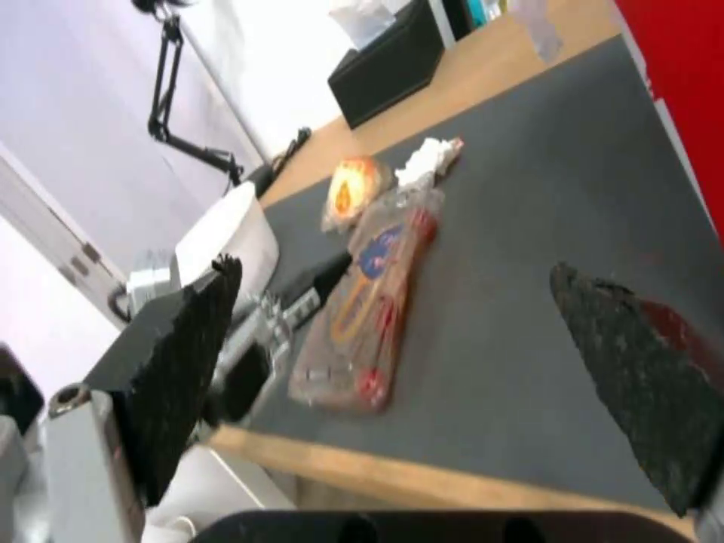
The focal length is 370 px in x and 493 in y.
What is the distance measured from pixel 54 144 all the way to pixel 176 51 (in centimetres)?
43.9

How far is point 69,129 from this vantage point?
3.321ft

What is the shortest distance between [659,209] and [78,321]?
3.838 ft

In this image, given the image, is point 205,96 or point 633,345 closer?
point 633,345

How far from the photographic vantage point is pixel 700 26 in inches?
5.24

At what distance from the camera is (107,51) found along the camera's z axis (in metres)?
1.104

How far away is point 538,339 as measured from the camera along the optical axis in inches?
10.21

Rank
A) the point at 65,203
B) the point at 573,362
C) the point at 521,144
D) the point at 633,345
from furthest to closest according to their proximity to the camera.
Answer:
the point at 65,203
the point at 521,144
the point at 573,362
the point at 633,345

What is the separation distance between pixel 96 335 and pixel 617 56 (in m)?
1.170

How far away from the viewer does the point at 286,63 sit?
0.955 metres

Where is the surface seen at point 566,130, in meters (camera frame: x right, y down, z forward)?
(0.209, -0.109, 0.376)

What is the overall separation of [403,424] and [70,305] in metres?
0.998

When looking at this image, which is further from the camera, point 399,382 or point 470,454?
point 399,382

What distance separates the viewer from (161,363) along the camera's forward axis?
0.081m

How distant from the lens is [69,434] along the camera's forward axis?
6.5cm

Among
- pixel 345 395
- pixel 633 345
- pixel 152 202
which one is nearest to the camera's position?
pixel 633 345

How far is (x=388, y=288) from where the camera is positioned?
13.04 inches

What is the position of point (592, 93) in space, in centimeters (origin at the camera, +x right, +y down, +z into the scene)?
(24.2, -14.0, 38.4)

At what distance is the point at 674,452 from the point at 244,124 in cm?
120.2

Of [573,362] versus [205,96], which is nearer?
[573,362]

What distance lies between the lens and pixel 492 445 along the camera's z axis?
23.6cm

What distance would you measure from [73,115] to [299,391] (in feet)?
3.577

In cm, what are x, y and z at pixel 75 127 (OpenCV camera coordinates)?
(-81.1, -30.6, 102.8)
